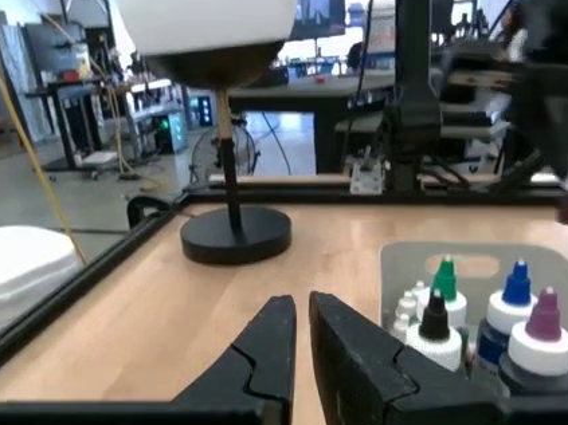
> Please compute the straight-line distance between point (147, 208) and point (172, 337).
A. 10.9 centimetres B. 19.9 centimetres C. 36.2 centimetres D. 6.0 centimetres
C.
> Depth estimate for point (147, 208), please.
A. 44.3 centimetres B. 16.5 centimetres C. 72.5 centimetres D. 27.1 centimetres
C.
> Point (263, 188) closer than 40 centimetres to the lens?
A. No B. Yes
A.
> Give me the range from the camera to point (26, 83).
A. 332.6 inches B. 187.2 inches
B.
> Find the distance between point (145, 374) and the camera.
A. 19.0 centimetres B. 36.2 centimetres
B.
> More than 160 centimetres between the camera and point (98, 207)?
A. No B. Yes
B.
